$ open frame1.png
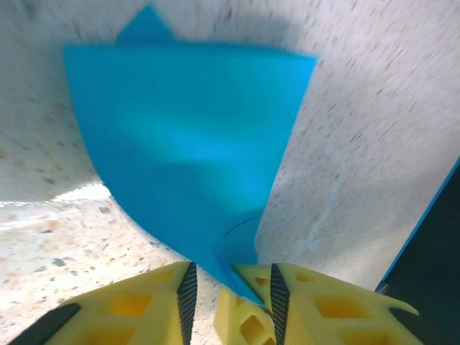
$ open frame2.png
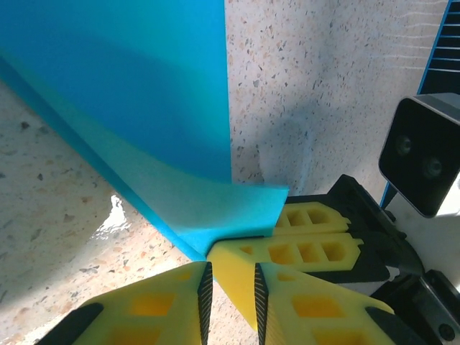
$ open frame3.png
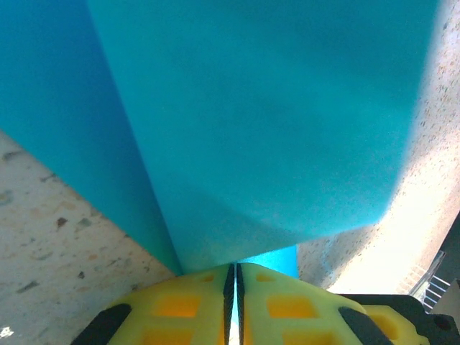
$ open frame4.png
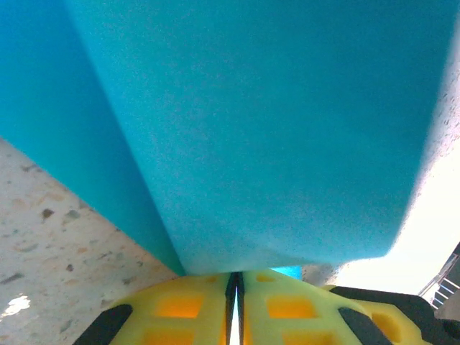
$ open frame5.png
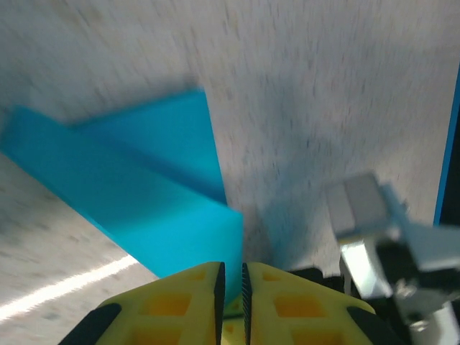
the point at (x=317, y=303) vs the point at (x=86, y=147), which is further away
point at (x=86, y=147)
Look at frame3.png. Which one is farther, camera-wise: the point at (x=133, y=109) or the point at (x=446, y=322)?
point at (x=446, y=322)
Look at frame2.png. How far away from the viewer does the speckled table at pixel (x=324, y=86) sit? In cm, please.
18.8
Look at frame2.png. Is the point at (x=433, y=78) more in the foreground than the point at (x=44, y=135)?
No
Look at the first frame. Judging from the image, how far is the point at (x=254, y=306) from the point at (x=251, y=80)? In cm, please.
10.7
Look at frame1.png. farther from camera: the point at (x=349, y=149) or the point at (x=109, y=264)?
point at (x=349, y=149)
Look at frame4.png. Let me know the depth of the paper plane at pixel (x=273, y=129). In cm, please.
6.0
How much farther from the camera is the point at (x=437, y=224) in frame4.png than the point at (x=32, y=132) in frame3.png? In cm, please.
23.5
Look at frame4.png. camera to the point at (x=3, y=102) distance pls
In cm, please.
4.1
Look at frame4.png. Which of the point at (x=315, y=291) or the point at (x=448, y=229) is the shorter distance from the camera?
point at (x=315, y=291)
